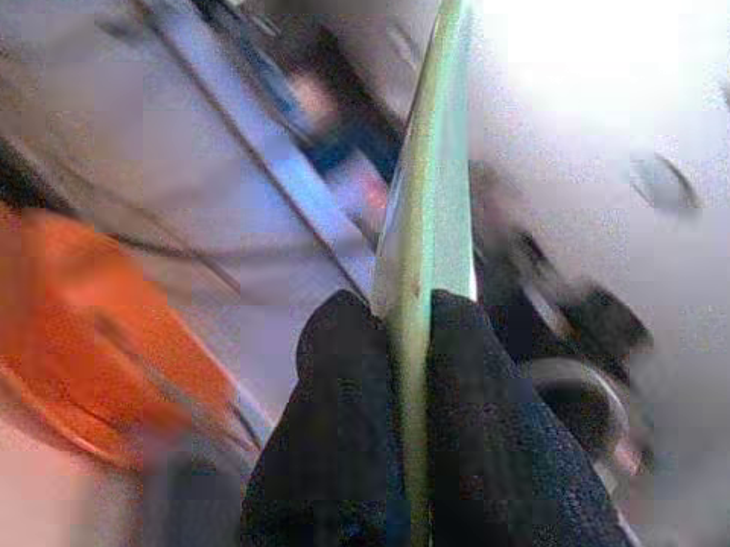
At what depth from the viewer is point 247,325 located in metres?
0.615

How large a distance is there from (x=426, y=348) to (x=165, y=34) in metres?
0.540

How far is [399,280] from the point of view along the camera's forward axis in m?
0.085

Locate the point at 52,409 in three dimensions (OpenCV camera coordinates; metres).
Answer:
(-0.167, 0.073, 0.321)

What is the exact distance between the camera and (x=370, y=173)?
0.670 metres

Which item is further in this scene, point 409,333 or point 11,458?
point 11,458

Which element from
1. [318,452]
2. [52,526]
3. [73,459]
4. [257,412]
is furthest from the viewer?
[257,412]

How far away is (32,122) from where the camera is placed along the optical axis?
520 mm

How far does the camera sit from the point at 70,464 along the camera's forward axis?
12.72 inches

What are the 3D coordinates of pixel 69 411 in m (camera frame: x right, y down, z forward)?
(-0.162, 0.076, 0.330)

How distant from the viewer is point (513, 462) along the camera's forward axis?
0.062 meters

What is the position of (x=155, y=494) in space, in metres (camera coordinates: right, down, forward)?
(-0.135, 0.143, 0.389)

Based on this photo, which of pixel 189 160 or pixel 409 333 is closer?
pixel 409 333

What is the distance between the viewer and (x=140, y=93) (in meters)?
0.543

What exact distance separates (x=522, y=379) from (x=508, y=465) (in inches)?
0.59

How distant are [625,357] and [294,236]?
0.545m

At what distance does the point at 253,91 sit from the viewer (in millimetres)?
550

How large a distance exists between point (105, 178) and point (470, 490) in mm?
555

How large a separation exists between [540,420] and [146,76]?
21.79 inches

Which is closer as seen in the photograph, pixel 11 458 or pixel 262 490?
pixel 262 490

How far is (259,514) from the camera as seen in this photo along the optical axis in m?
0.062

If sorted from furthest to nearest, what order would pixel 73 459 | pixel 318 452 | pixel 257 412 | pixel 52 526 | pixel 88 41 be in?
1. pixel 257 412
2. pixel 88 41
3. pixel 73 459
4. pixel 52 526
5. pixel 318 452
